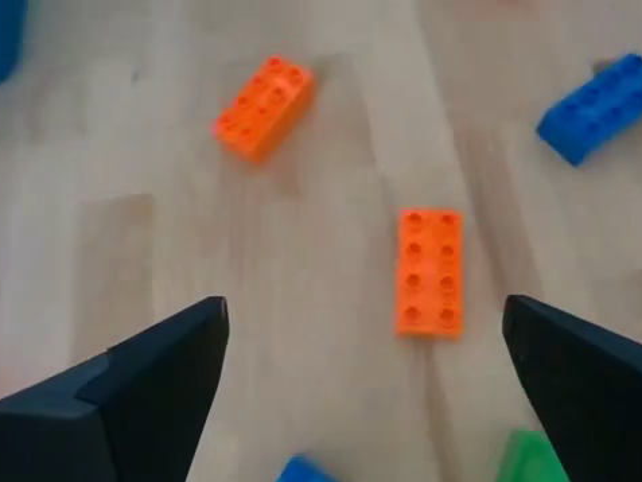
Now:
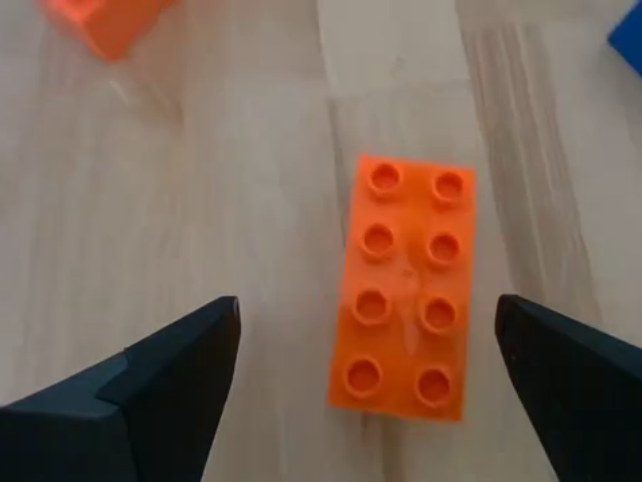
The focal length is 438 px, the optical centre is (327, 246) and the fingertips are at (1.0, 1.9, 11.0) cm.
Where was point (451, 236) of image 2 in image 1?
[450, 246]
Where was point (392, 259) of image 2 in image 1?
[421, 259]
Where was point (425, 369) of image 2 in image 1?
[442, 309]
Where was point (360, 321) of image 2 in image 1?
[408, 288]
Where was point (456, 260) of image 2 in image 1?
[453, 257]
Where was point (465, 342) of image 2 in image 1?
[461, 296]
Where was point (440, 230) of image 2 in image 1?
[444, 244]
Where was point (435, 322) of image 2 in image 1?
[445, 286]
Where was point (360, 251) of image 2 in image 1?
[405, 256]
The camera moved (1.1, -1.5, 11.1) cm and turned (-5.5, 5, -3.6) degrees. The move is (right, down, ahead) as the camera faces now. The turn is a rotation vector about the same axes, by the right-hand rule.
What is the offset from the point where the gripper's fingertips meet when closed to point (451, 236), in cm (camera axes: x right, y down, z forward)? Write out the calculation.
In image 1: (450, 246)
Lens distortion: small
Without the rotation = (450, 246) rotated by (5.5, -5, 3.6) degrees = (411, 211)
Disparity in x = 411 - 451 = -40 px
Pixels from centre = 411 - 327 = 84 px
Depth = (focal length × move right - pixels from centre × move ahead) / disparity = (438 × 1.1 - 84 × 11.1) / (-40) = (481.8 - 932.4) / (-40) = -450.6 / (-40) = 11.3 cm
Right of the camera = (x - centre x) × depth / focal length = (451 - 327) × 11.3 / 438 = 3.2 cm
Down from the camera = (y - centre y) × depth / focal length = (236 - 246) × 11.3 / 438 = -0.3 cm
Offset = (right, down, depth) - fingertips = (3.2, -0.3, 11.3) - (1.0, 1.9, 11.0) = (2.2, -2.2, 0.3) cm
Between the fingers? no
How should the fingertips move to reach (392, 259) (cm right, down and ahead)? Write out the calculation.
In image 1: (421, 259)
Lens distortion: small
Without the rotation = (421, 259) rotated by (5.5, -5, 3.6) degrees = (382, 222)
Disparity in y = 222 - 259 = -37 px
Pixels from centre = 222 - 246 = -24 px
Depth = (focal length × move down - pixels from centre × move ahead) / disparity = (438 × (-1.5) - (-24) × 11.1) / (-37) = (-657 - (-266.4)) / (-37) = -390.6 / (-37) = 10.6 cm
Right of the camera = (x - centre x) × depth / focal length = (392 - 327) × 10.6 / 438 = 1.6 cm
Down from the camera = (y - centre y) × depth / focal length = (259 - 246) × 10.6 / 438 = 0.3 cm
Offset = (right, down, depth) - fingertips = (1.6, 0.3, 10.6) - (1.0, 1.9, 11.0) = (0.6, -1.6, -0.4) cm
Between the fingers? maybe
